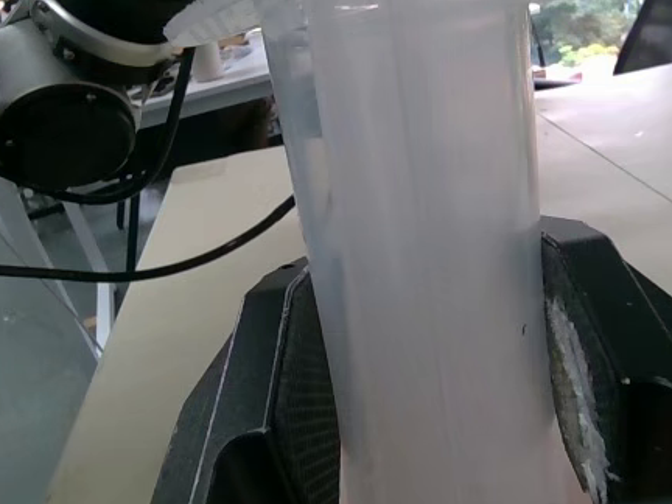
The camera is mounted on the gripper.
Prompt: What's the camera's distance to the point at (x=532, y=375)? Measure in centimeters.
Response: about 8.2 centimeters

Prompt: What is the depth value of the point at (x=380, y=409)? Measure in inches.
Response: about 3.2 inches

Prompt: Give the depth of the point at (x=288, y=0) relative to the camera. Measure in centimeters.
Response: about 7.4 centimeters

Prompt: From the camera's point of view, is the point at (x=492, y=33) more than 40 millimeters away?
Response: yes

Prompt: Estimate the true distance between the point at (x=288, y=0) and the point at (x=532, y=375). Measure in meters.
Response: about 0.058 meters

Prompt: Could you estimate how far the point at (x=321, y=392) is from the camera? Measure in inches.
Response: about 3.2 inches

